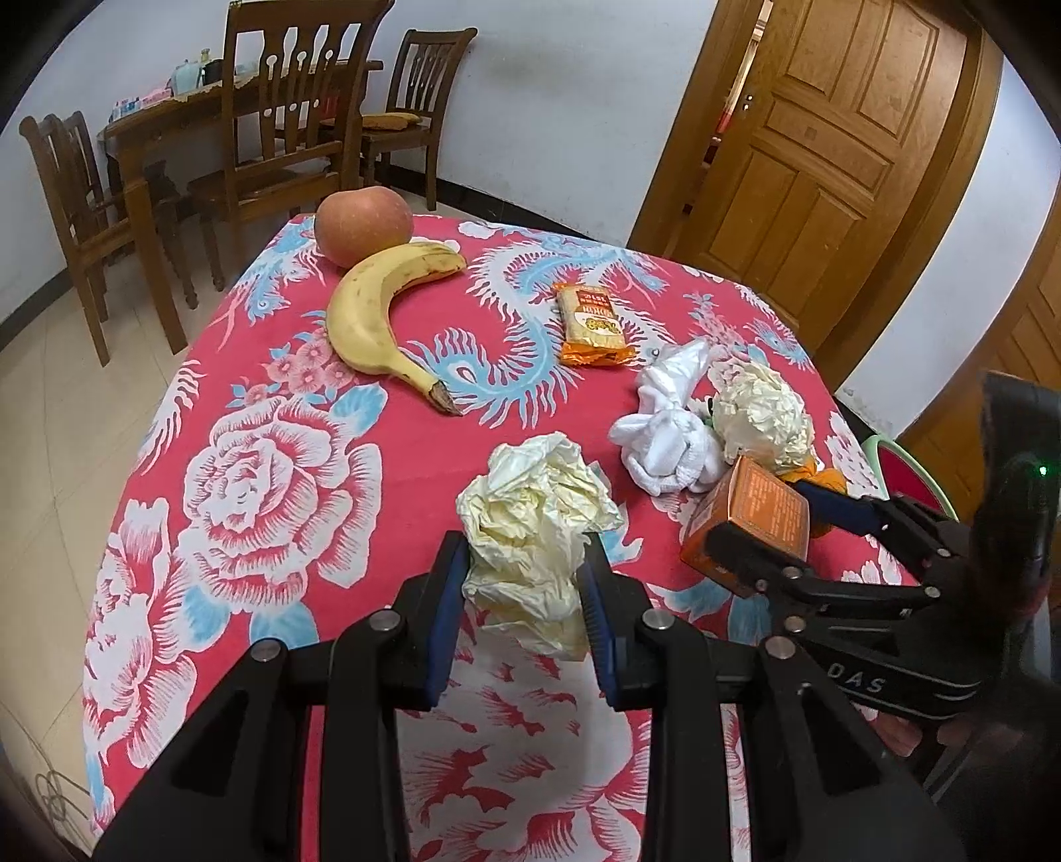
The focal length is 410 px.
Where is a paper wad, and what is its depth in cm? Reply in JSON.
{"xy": [528, 513], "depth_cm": 9.9}
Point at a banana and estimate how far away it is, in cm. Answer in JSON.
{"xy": [359, 324], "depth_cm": 20.7}
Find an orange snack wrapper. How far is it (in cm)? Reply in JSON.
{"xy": [595, 339], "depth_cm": 25.9}
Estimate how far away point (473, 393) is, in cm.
23.2
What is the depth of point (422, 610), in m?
0.08
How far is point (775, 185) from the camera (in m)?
1.16
